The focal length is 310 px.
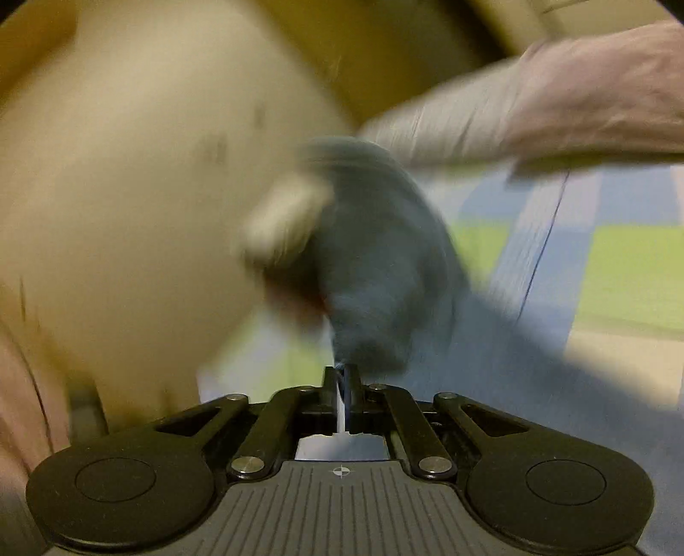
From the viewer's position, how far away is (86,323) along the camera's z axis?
1100 mm

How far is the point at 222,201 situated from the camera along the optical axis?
4.684 ft

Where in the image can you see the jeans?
(376,265)

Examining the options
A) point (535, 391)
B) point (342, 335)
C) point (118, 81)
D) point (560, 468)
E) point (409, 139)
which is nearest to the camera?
point (560, 468)

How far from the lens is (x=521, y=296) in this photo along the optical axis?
1.005ft

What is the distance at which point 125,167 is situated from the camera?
3.754 ft

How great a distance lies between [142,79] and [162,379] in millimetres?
1538

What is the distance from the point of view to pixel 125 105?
1077 millimetres

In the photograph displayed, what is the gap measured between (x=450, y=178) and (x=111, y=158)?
1449mm

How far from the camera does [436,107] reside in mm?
582

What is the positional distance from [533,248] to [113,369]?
5.178 feet

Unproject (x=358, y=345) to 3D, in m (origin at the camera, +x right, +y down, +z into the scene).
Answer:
(0.011, 0.022, 0.165)

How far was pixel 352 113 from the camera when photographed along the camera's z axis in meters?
1.68

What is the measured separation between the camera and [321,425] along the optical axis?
91 mm

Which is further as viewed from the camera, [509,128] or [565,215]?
[509,128]

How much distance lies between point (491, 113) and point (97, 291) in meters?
1.54

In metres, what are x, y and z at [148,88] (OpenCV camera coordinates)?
(-0.952, -1.092, 1.124)

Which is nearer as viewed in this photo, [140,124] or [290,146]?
[140,124]
